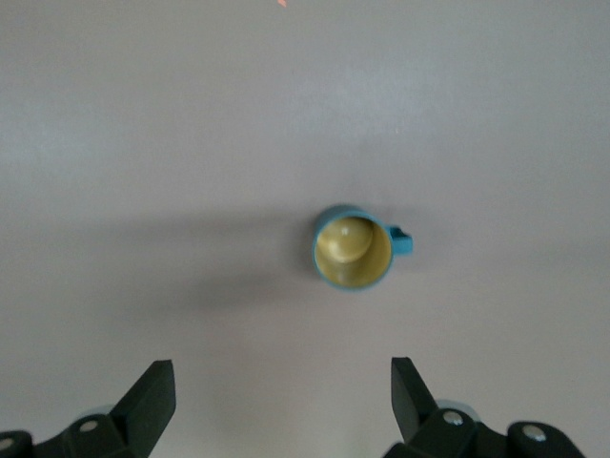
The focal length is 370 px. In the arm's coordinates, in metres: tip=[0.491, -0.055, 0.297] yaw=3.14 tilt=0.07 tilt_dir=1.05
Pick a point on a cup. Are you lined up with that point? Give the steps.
Cup: pixel (355, 248)
Going straight down, the gripper lands at: (304, 236)
Offset right in the picture ≈ 0.063 m
Offset up in the picture ≈ -0.015 m
Picture right, in the arm's axes = (cos(yaw), sin(yaw)) = (cos(3.14), sin(3.14)) = (-1.000, 0.002)
Picture up, in the arm's axes = (-sin(yaw), cos(yaw)) = (-0.002, -1.000)
Move = offset right · picture right + offset up · picture up = 0.063 · (-1.000, 0.002) + (-0.015) · (-0.002, -1.000) = (-0.063, 0.015) m
New position = tip + move = (0.491, -0.055) + (-0.063, 0.015) = (0.428, -0.040) m
Length of the move = √((-0.063)² + 0.015²) = 0.065 m
Lined up (within 0.02 m)? 0.065 ≥ 0.02, so no
